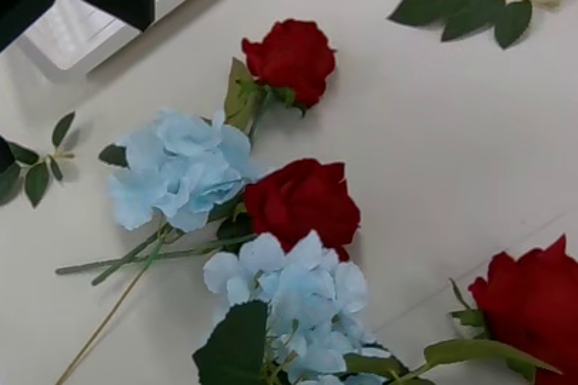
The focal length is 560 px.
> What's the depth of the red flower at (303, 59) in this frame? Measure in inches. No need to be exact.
Somewhere near 19 inches.
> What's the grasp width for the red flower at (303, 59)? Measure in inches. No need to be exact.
Probably around 3 inches.
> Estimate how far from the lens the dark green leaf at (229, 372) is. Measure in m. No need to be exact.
The depth is 0.31 metres.
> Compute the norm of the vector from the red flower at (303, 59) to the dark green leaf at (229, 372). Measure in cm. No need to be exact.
Straight line: 31 centimetres.
